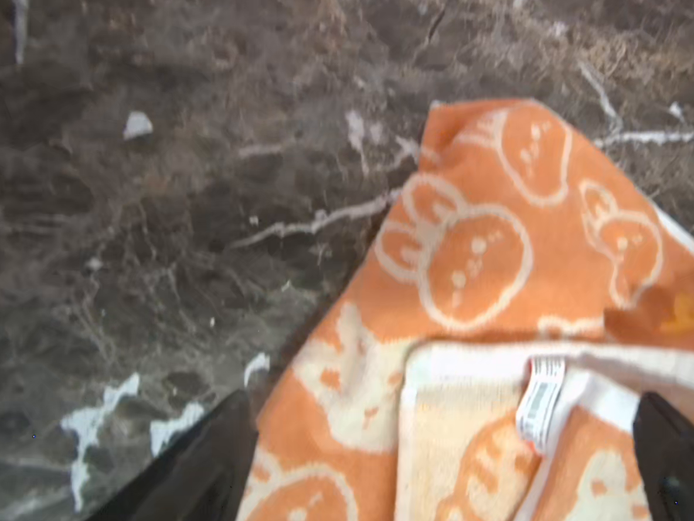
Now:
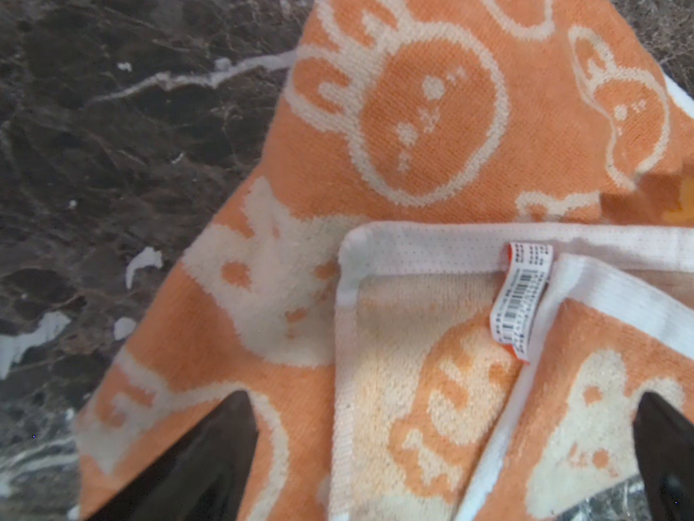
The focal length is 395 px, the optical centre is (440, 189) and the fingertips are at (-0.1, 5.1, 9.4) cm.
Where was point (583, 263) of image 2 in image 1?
[588, 377]
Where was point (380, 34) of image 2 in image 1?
[444, 216]
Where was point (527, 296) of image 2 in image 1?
[545, 401]
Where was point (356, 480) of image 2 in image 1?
out of view
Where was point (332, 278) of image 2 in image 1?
[398, 384]
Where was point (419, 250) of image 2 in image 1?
[463, 365]
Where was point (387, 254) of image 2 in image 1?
[440, 368]
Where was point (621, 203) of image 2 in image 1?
[622, 319]
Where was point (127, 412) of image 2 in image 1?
[251, 487]
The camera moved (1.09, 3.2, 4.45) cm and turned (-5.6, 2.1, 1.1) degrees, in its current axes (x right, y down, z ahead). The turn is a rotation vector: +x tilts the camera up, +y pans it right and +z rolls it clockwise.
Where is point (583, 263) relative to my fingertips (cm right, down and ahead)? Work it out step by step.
In image 1: (588, 377)
Lens distortion: small, but non-square pixels can throw off triangulation
Depth by eye ~ 12.4 cm
Right of the camera = (x - centre x) * depth / focal length = (583 - 440) * 12.4 / 395 = 4.5 cm
Down from the camera = (y - centre y) * depth / focal length = (263 - 189) * 12.4 / 395 = 2.3 cm
Offset = (right, down, depth) - fingertips = (4.5, 2.3, 12.4) - (-0.1, 5.1, 9.4) = (4.6, -2.8, 3.0) cm
Between the fingers? no
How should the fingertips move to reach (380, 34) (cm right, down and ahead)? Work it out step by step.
In image 1: (444, 216)
Lens distortion: small, but non-square pixels can throw off triangulation
Depth by eye ~ 10.1 cm
Right of the camera ~ -1.5 cm
Down from the camera ~ -3.7 cm
Offset = (right, down, depth) - fingertips = (-1.5, -3.7, 10.1) - (-0.1, 5.1, 9.4) = (-1.4, -8.8, 0.7) cm
Between the fingers? no
